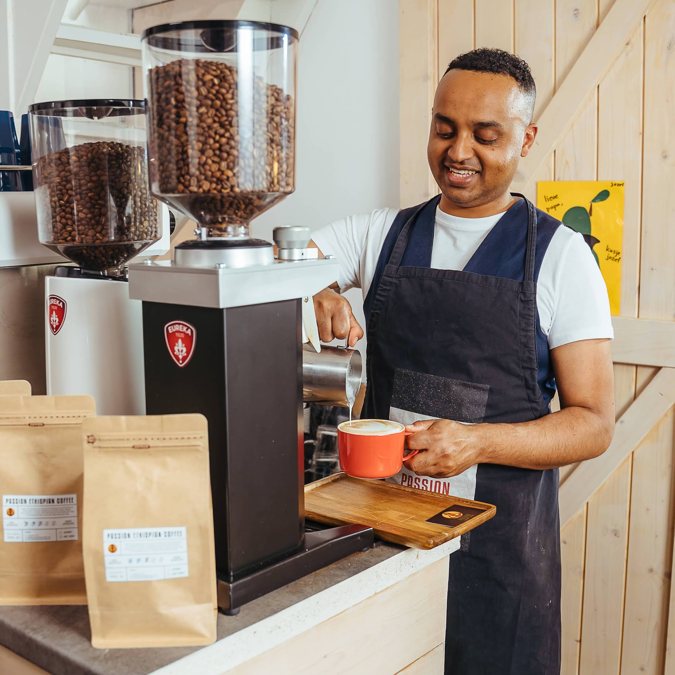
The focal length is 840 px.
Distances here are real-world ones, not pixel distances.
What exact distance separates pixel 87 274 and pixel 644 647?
176 cm

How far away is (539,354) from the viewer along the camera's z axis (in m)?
1.67

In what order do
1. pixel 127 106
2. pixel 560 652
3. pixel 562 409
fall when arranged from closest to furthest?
pixel 127 106 → pixel 562 409 → pixel 560 652

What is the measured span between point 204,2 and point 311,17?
58cm

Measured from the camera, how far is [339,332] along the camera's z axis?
4.74 ft

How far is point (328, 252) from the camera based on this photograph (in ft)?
6.56

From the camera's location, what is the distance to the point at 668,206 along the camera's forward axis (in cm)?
204

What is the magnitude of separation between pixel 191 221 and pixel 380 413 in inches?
44.8

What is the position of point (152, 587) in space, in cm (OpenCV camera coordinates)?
(-18, 24, 81)

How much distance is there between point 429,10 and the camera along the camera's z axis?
2.31 metres

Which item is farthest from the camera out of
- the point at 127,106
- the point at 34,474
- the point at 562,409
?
the point at 562,409

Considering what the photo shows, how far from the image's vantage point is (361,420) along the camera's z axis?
1.24 m

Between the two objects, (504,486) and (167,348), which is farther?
(504,486)

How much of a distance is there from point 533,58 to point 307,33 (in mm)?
797

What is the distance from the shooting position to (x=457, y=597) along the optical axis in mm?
1658

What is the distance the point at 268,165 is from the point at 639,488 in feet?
5.32

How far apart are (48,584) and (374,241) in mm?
1230

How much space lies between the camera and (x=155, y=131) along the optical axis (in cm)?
90

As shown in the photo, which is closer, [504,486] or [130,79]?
[504,486]

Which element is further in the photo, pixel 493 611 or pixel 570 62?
pixel 570 62

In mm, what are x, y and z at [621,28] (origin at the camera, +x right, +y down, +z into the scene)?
(683, -743, 2044)

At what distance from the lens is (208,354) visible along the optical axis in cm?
88

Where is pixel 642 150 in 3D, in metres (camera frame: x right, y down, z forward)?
(0.74, -0.45, 2.07)
